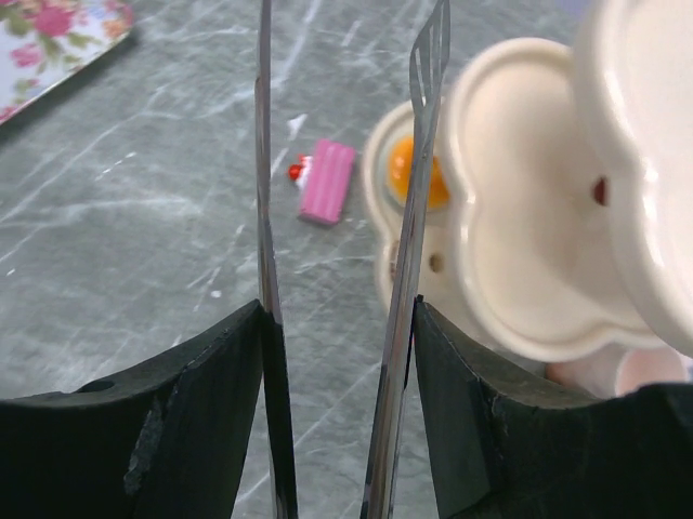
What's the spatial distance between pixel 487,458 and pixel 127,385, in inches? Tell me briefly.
2.5 inches or so.

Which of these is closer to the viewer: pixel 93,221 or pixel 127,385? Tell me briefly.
Pixel 127,385 is in front.

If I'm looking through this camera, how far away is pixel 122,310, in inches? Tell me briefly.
I'd estimate 12.8 inches.

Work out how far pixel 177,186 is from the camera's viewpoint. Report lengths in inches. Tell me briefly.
I'd estimate 13.4 inches.

